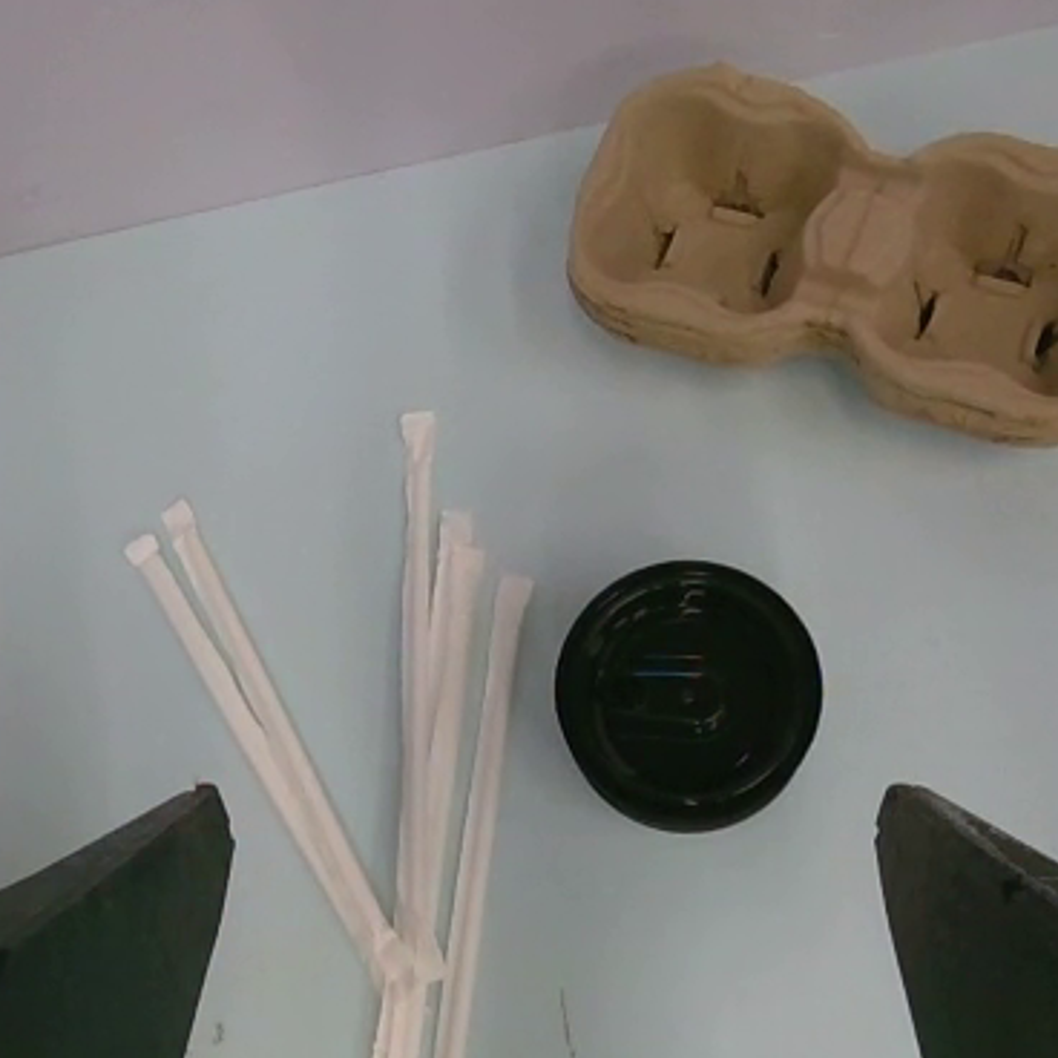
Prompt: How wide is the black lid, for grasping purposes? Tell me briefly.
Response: The physical width of the black lid comes out to 90 millimetres.

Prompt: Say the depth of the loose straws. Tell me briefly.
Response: The camera is separated from the loose straws by 449 millimetres.

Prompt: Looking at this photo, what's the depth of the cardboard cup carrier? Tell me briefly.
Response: From where the picture was taken, the cardboard cup carrier is about 400 millimetres away.

